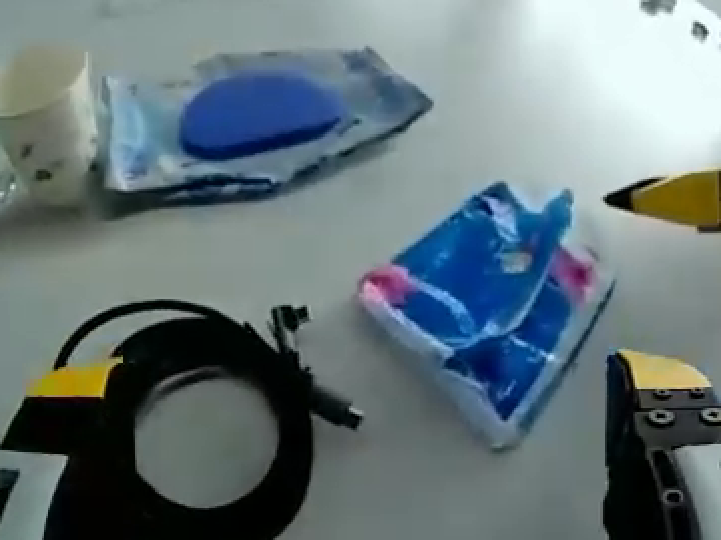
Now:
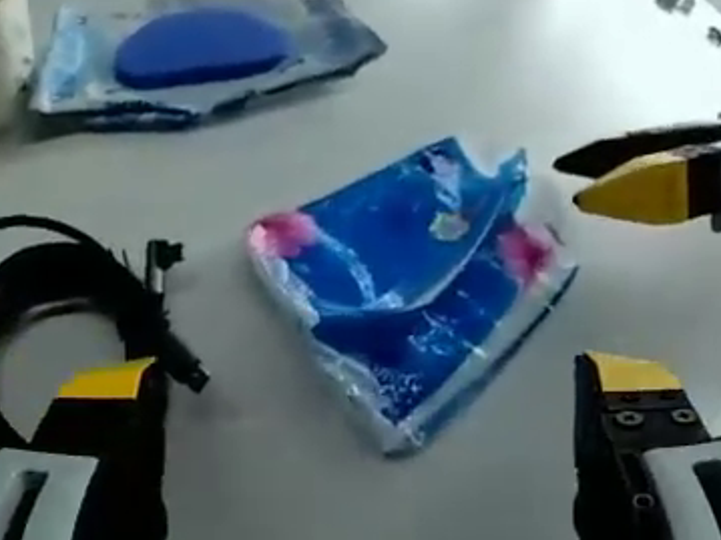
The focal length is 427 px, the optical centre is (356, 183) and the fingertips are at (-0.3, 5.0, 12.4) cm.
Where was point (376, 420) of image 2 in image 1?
[492, 424]
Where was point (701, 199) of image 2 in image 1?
out of view
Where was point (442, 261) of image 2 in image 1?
[518, 291]
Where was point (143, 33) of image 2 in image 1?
[200, 102]
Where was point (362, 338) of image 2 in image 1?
[476, 362]
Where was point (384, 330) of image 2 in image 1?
[489, 353]
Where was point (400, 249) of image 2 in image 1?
[484, 285]
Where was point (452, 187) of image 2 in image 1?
[511, 225]
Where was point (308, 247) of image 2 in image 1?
[411, 295]
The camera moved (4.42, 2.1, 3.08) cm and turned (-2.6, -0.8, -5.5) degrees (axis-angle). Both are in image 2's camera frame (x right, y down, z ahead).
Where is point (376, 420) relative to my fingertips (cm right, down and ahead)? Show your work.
Same point in image 1: (492, 424)
Lens distortion: too large to triangulate
Depth ≈ 13.7 cm
Right of the camera ≈ 0.7 cm
Down from the camera ≈ 8.5 cm
From the fingertips = (right, down, depth) − fingertips = (0.7, 8.5, 13.7) − (-0.3, 5.0, 12.4) = (1.0, 3.5, 1.3) cm
Would the fingertips close on that exact spot? no
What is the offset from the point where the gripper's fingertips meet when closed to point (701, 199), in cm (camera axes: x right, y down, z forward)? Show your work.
Same point in image 1: out of view, so can't triangulate
Depth ≈ 13.5 cm
Right of the camera ≈ 14.4 cm
Down from the camera ≈ 0.7 cm
From the fingertips = (right, down, depth) − fingertips = (14.4, 0.7, 13.5) − (-0.3, 5.0, 12.4) = (14.7, -4.3, 1.1) cm
Would the fingertips close on that exact spot? no
